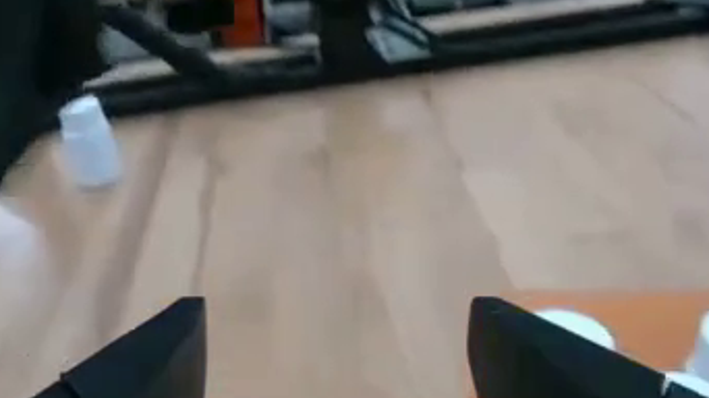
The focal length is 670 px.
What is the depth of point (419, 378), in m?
0.332
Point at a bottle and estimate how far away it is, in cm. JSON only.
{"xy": [90, 144], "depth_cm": 55.2}
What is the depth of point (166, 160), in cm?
59.4
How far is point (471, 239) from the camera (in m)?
0.423
